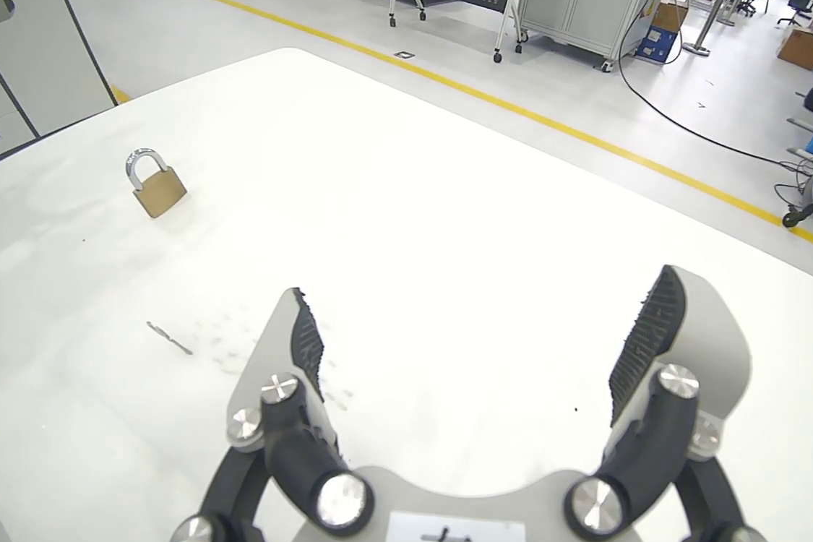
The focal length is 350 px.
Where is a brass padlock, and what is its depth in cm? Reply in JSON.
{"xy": [161, 188], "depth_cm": 33.4}
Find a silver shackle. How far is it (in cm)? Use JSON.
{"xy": [139, 154], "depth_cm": 30.8}
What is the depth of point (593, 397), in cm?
25.9
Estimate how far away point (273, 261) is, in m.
0.31
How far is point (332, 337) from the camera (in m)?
0.27
